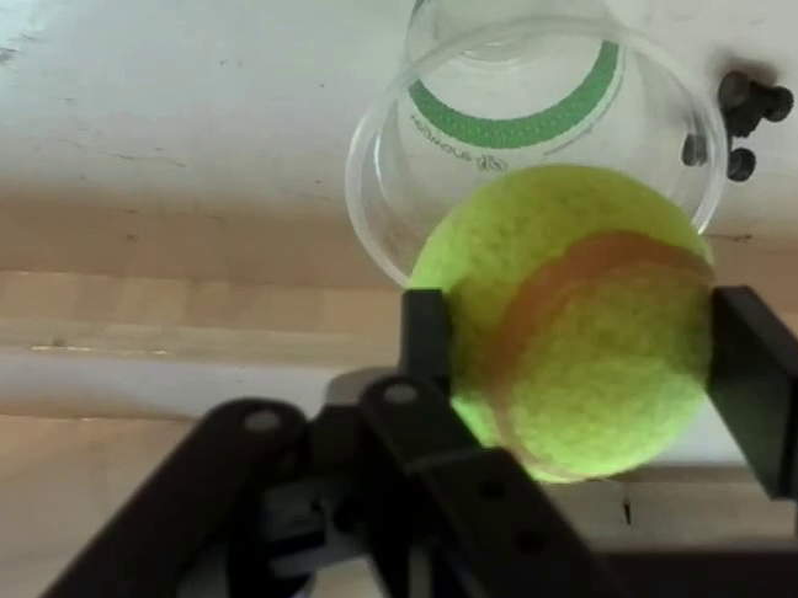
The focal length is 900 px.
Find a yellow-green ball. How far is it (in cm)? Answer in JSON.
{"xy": [563, 257], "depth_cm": 15.5}
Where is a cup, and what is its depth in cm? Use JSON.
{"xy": [530, 85], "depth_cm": 32.8}
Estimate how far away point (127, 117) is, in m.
0.337
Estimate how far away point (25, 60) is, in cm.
32.0
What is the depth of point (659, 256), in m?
0.159
